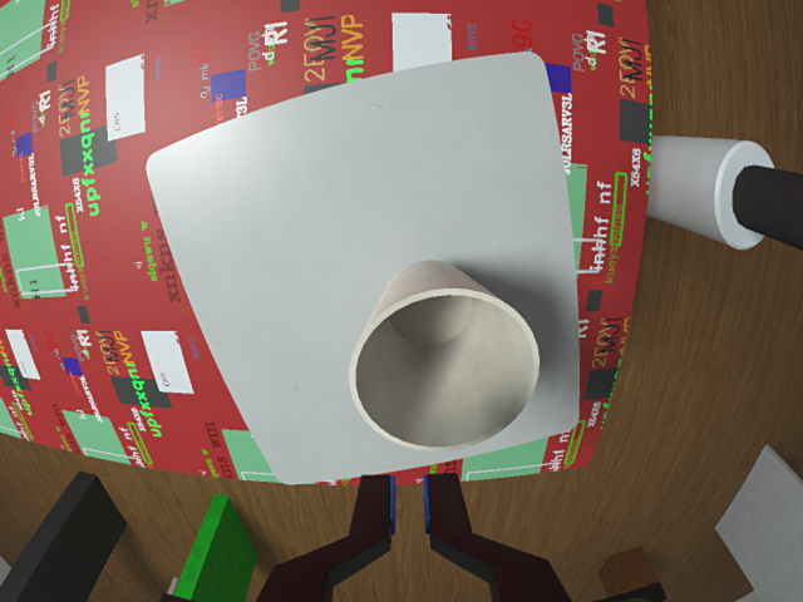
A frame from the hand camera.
Prompt: Looking down from my wrist, is the cup off to my left? Write 1 for yes and 0 for no.
Response: 0

Prompt: Would the cup remain out ahead of the end effector after it moves 30 centimetres forward? Write 1 for yes and 0 for no.
Response: 0

Prompt: which way to nudge the arm for point column 590, row 312, left or right
Response: right

Prompt: How far must the jaws travel forward to reach the level of point column 555, row 394 in cm? No need to be exact. Don't use digits.
Response: sixteen centimetres

Prompt: Suppose you drive the end effector forward by 8 centimetres. Would you still come up short of point column 590, row 312? Write 1 for yes and 0 for no.
Response: 1

Prompt: Is point column 45, row 295 sitting left or right of the fingertips?
Response: left

Prompt: In gripper-forward terms, how far away is point column 45, row 295 from the tips in cm? No need to be exact. Don't use digits.
Response: fifteen centimetres

